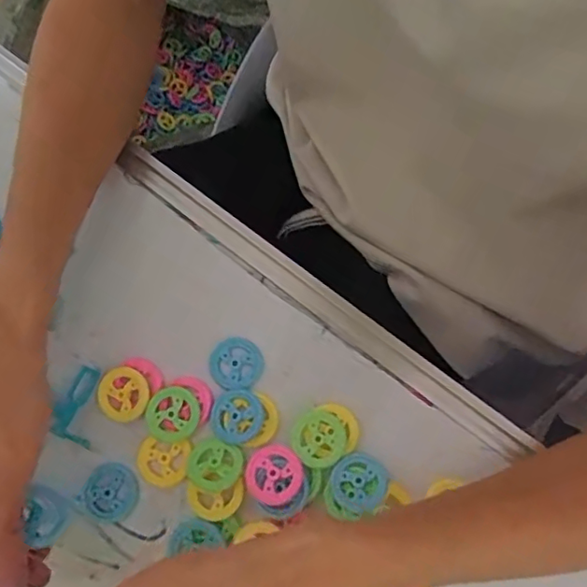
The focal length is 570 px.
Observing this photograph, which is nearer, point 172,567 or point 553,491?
point 172,567

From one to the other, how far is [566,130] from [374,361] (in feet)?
0.52

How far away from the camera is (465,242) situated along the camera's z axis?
39.7 cm

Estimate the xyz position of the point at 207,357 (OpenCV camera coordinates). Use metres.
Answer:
(-0.049, 0.037, 0.331)

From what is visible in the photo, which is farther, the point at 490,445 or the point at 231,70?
the point at 231,70

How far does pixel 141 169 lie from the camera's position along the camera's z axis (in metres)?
0.36

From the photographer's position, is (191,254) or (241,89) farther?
(241,89)

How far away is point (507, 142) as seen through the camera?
33.4 centimetres

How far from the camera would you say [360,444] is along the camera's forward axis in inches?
12.21

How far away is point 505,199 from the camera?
14.81 inches

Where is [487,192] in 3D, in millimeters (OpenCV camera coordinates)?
(127, -66, 375)

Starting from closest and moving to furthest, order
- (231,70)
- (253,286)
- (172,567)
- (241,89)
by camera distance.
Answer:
(172,567) → (253,286) → (241,89) → (231,70)

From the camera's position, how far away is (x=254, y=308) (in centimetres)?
34.0

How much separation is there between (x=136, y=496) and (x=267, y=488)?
2.89 inches

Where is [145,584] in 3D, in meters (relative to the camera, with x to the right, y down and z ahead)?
(-0.057, 0.112, 0.221)

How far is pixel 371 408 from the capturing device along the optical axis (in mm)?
317

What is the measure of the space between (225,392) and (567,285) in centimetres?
23.4

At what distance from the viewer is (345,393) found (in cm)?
32.1

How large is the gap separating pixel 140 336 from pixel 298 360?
0.310 ft

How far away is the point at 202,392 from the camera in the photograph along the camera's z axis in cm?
32.5

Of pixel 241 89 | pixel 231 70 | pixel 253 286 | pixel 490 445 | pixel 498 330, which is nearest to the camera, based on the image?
pixel 490 445

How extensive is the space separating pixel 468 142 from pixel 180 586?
0.941 feet

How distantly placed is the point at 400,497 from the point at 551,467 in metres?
0.08
